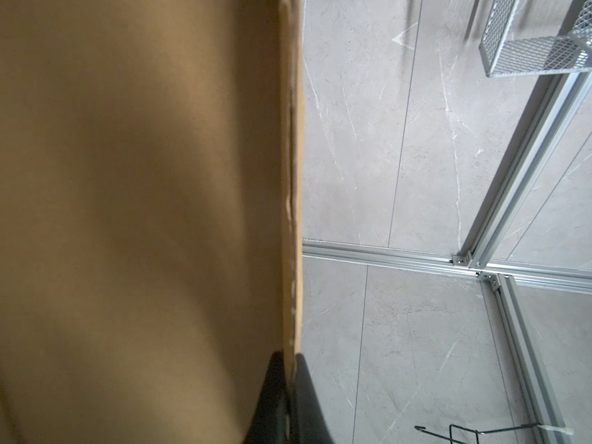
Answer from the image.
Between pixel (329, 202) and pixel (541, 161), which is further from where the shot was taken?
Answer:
Pixel (329, 202)
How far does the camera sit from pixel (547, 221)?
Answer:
0.490 meters
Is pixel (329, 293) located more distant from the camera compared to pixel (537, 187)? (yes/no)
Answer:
Yes
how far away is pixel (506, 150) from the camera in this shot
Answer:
0.421 meters
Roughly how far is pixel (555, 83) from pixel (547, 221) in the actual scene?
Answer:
0.268 meters
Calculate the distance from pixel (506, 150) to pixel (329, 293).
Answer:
0.438 meters
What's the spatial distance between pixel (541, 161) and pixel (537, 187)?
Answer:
0.078 meters
